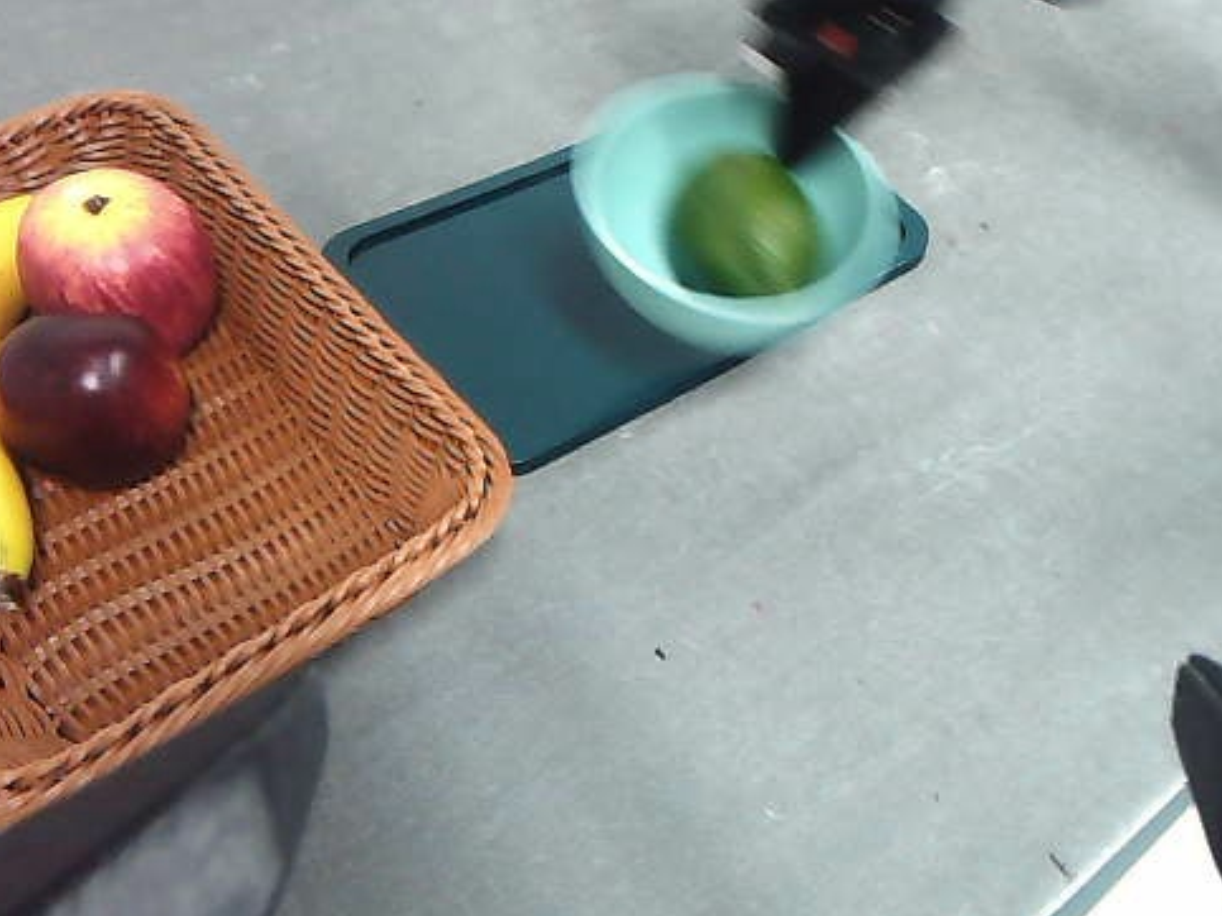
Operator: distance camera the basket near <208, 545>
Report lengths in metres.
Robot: 0.429 metres
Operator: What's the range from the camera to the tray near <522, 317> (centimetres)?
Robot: 52.5 centimetres
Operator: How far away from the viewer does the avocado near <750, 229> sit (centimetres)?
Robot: 50.4 centimetres
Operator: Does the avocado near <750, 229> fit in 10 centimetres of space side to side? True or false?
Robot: true
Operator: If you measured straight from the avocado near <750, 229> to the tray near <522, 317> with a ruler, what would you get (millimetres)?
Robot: 113 millimetres
